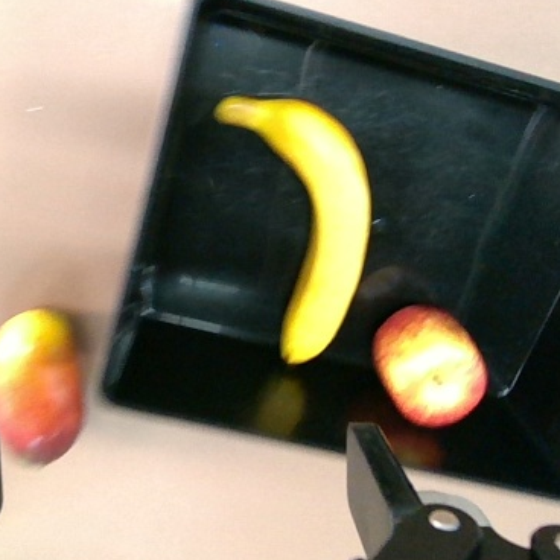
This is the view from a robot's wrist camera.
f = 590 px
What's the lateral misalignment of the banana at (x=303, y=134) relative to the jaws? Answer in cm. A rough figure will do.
right 6 centimetres

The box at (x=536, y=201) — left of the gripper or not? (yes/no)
no

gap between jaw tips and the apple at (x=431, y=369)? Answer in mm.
around 266 millimetres

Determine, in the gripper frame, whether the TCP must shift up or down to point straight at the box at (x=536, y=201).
up

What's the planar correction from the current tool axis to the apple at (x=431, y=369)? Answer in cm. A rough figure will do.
right 15 centimetres, then down 6 centimetres

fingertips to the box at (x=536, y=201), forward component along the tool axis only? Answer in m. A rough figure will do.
around 0.25 metres

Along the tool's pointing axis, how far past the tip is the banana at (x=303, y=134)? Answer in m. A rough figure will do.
around 0.20 metres

